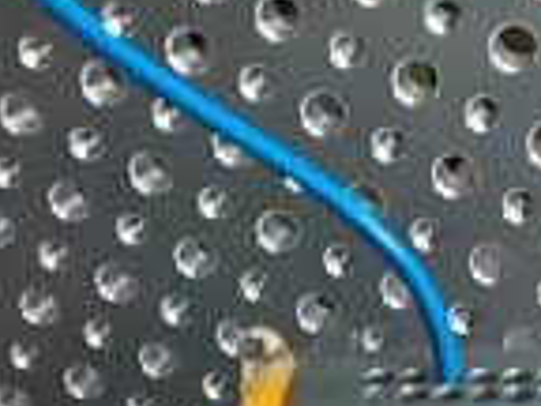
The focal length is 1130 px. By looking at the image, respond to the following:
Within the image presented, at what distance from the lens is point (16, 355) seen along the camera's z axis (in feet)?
0.887

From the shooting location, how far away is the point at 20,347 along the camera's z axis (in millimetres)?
270

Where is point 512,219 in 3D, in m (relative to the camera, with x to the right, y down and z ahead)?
(0.047, 0.003, 0.219)

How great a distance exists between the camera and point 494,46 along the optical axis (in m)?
0.207

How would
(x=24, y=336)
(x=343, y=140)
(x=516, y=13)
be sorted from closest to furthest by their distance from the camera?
(x=516, y=13) < (x=343, y=140) < (x=24, y=336)

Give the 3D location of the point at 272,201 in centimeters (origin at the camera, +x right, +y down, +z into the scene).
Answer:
(0.0, 0.0, 23.3)

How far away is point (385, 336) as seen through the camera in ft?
0.787

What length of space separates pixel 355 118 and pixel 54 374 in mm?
98

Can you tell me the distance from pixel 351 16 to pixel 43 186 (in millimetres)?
78

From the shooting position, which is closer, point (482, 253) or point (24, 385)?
point (482, 253)

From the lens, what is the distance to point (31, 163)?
24.7 cm

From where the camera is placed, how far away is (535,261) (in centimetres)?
22.0

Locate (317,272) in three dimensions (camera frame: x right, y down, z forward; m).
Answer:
(0.010, 0.014, 0.237)

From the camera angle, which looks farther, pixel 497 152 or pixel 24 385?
pixel 24 385

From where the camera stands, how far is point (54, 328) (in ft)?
0.865

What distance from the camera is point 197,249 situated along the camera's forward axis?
247 mm

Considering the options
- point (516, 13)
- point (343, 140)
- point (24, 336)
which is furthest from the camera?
point (24, 336)

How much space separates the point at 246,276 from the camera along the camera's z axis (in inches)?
9.57

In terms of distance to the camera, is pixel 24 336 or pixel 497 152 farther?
pixel 24 336

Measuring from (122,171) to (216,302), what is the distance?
0.111 ft

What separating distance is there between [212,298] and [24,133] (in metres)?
0.051

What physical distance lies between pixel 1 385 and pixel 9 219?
0.143 feet
